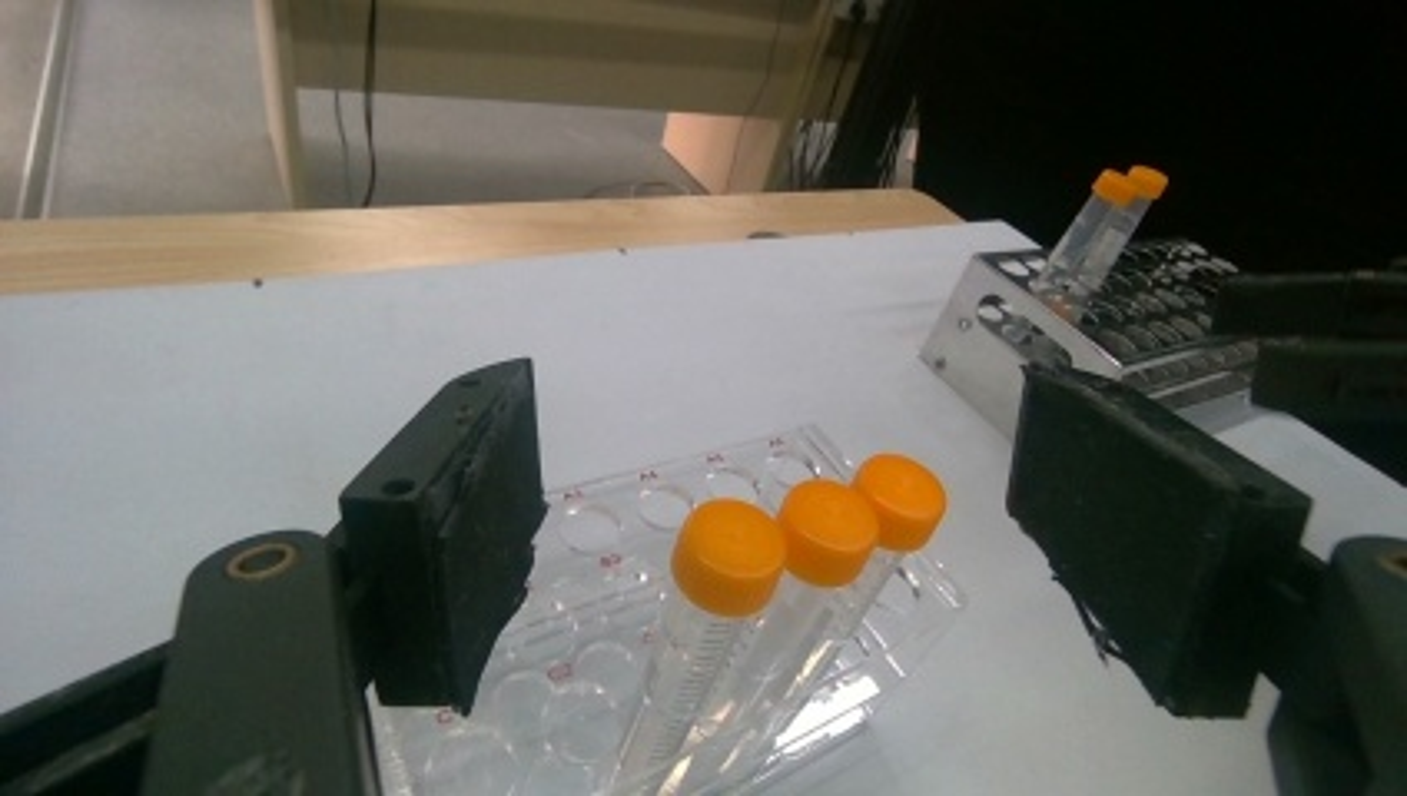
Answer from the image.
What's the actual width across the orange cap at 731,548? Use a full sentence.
Edge to edge, the orange cap at 731,548 spans 0.7 inches.
